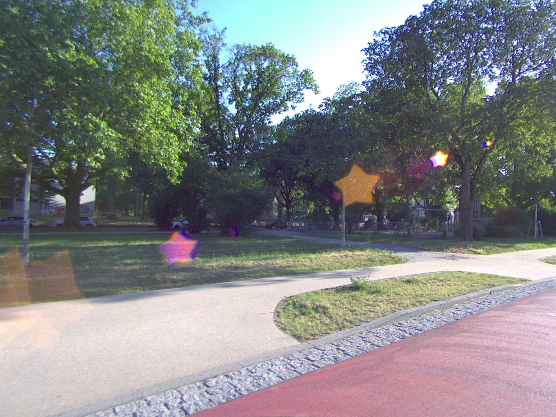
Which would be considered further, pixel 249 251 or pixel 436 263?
pixel 249 251

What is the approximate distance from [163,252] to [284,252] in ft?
15.0

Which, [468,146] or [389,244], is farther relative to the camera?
[468,146]

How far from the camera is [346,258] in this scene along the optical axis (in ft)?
37.8

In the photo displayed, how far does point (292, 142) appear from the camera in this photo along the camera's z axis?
3610 centimetres

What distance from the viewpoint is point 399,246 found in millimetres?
16205

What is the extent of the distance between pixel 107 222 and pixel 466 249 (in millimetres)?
42726

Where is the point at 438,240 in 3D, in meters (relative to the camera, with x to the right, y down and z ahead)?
(8.50, 1.66, 17.98)

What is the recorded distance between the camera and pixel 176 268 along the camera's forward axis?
874cm

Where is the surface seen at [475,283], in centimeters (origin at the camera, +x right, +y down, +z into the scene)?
(462, 169, 790)

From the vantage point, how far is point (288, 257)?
11.2 meters

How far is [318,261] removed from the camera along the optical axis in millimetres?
10613

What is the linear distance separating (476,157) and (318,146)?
11.4m

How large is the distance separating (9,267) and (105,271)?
2.63m

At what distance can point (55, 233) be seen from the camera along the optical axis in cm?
2326

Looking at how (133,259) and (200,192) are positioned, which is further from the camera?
(200,192)

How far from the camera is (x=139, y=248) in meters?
13.8

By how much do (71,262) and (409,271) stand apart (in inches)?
369

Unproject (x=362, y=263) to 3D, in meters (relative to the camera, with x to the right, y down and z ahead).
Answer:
(2.71, 1.68, 10.88)

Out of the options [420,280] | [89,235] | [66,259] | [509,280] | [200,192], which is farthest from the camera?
[200,192]

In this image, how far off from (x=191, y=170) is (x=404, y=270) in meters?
17.9

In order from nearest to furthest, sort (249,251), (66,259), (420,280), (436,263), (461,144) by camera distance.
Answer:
(420,280) < (66,259) < (436,263) < (249,251) < (461,144)

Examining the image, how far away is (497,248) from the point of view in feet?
55.1
